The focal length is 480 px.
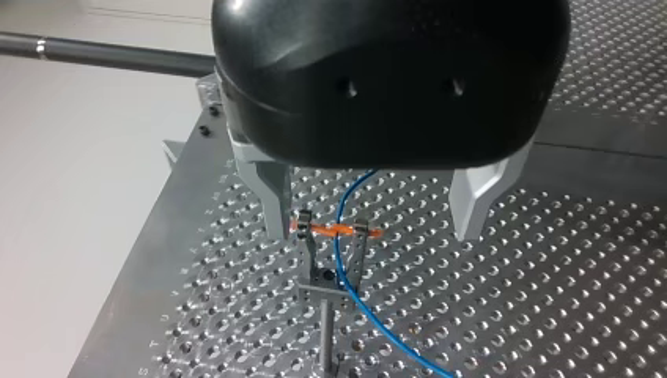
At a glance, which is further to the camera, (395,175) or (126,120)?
(126,120)

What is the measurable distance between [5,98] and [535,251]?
1.80 metres

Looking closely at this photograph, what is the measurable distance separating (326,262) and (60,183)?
127.4 cm

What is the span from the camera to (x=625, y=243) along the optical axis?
406 millimetres

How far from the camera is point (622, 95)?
533mm

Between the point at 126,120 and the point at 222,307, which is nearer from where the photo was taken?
the point at 222,307

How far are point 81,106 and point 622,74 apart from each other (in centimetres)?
156.3

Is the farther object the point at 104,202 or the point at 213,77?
the point at 104,202

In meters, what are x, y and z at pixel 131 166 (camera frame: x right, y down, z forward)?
(-0.618, -0.112, 1.429)

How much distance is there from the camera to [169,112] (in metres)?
1.57

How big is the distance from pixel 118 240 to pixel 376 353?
112.4 centimetres

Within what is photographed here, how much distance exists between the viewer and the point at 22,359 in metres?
1.08

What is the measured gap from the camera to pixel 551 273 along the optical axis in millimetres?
385

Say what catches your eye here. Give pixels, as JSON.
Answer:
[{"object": "cable", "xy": [339, 237]}]

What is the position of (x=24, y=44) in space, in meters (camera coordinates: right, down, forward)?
(-0.405, -0.205, 0.615)

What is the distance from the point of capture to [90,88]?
162.2 centimetres

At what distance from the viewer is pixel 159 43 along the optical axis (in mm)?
1765

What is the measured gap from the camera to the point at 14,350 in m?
1.09
